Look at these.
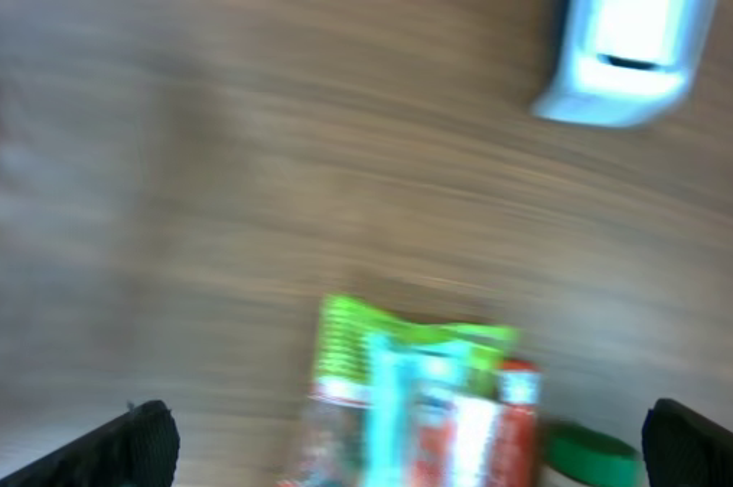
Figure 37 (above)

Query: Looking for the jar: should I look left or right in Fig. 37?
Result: right
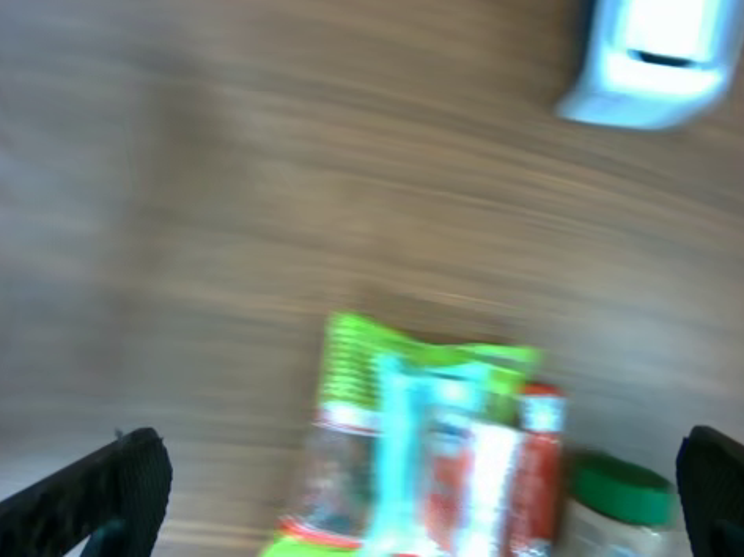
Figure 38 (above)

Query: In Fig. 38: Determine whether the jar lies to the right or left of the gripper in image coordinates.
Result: right
